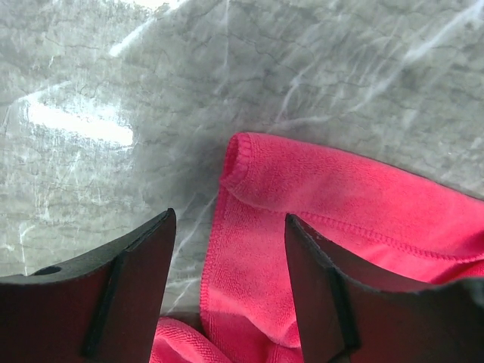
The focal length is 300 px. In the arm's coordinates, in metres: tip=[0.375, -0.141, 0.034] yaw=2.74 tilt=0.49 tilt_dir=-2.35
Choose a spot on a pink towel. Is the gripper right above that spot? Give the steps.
Pink towel: at (409, 224)
Where the gripper would land: (224, 201)
Error right in the picture ≈ 0.117 m
Error up in the picture ≈ -0.023 m
Picture right, in the arm's axes = (cos(yaw), sin(yaw)) = (cos(2.74), sin(2.74)) = (-0.920, 0.391)
Picture up, in the arm's axes = (-sin(yaw), cos(yaw)) = (-0.391, -0.920)
Move = error right · picture right + error up · picture up = 0.117 · (-0.920, 0.391) + (-0.023) · (-0.391, -0.920) = (-0.099, 0.067) m
New position = tip + move = (0.375, -0.141) + (-0.099, 0.067) = (0.276, -0.074) m
Distance to move = √((-0.099)² + 0.067²) = 0.120 m
Lined up (within 0.02 m)? 0.120 ≥ 0.02, so no
